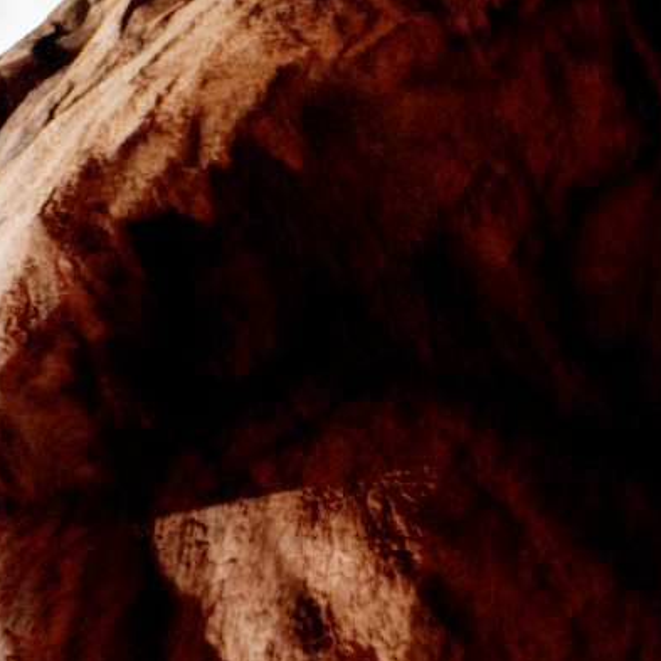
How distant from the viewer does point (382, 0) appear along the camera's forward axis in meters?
3.58

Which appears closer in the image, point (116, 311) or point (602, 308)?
point (602, 308)

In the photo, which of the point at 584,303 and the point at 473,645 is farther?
the point at 584,303

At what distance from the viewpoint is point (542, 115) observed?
3.43 m

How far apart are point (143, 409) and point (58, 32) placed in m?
9.34

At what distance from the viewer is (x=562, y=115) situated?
3.45 meters

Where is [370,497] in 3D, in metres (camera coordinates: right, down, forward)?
(0.21, 0.85, 2.66)

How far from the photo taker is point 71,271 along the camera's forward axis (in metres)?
3.43

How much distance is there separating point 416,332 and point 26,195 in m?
3.35

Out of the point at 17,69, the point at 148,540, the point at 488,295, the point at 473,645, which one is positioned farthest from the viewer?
the point at 17,69

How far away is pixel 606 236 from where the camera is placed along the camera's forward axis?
336 centimetres

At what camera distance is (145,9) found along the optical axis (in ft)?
23.0

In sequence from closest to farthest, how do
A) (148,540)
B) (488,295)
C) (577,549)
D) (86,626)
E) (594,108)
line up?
1. (577,549)
2. (86,626)
3. (148,540)
4. (488,295)
5. (594,108)

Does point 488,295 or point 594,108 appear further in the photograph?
point 594,108

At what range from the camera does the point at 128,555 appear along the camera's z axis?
118 inches

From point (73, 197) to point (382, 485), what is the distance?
265cm

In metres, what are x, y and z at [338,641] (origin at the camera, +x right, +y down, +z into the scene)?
(0.04, 1.33, 2.20)

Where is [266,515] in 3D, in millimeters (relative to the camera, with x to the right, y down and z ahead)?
(-326, 983, 2806)

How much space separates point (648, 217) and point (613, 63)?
105cm

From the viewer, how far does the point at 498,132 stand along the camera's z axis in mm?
3432

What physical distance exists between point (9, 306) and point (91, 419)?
2.73 feet

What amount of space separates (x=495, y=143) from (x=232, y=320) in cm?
201

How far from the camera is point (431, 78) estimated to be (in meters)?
3.45
